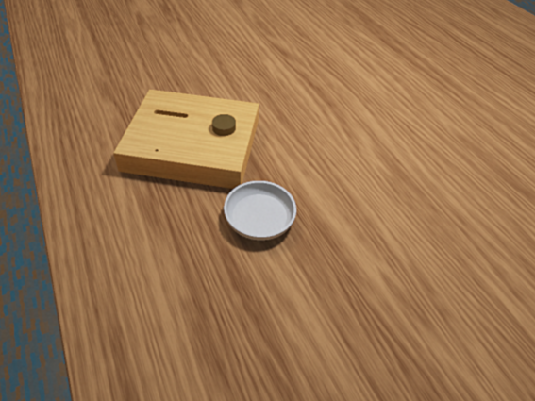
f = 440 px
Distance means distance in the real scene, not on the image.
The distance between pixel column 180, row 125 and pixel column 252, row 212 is 6 in.
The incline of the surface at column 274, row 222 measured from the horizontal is 0°.
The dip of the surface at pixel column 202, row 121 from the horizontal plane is 0°.
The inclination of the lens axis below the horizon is 50°.
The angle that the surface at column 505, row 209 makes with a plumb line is 90°.
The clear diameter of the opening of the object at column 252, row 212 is 3 in.
